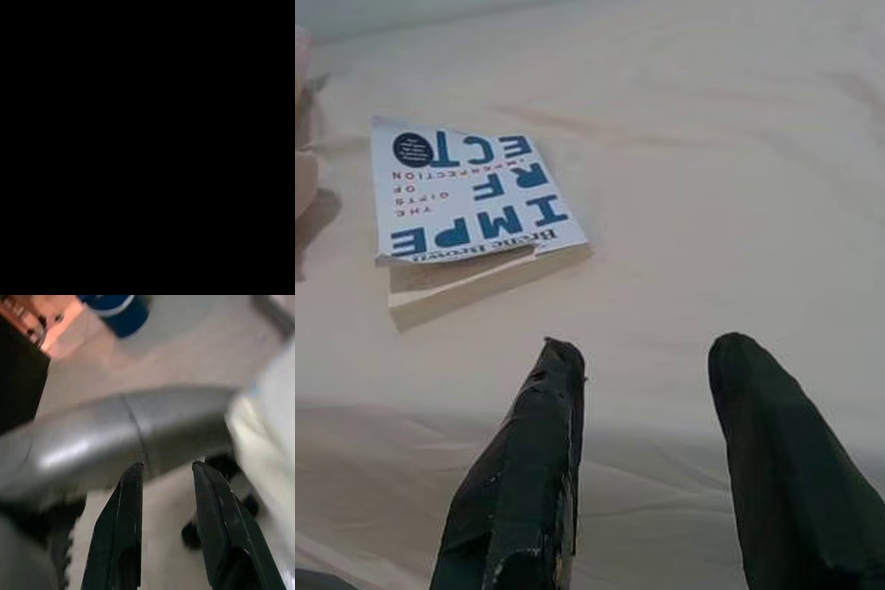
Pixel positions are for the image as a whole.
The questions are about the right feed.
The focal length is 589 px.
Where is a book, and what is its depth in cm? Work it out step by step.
Location: (470, 200)
Opposite edges: (378, 228), (545, 165)
Span in the image = √((545 - 378)² + (228 - 165)²) = 178 px
True span ≈ 14.5 cm
Depth = focal length · true span / span in the image = 589 · 14.5 / 178 = 48.0 cm
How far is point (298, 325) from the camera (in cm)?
42.6
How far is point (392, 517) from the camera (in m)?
0.401
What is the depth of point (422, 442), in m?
0.348
